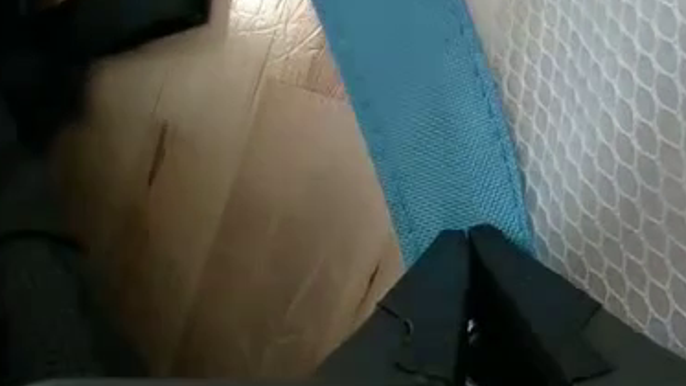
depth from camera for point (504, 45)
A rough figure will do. 4 inches
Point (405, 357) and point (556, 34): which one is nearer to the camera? Point (405, 357)
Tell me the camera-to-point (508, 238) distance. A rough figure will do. 4 inches
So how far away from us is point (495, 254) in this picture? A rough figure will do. 4 inches
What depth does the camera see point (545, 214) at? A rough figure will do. 4 inches
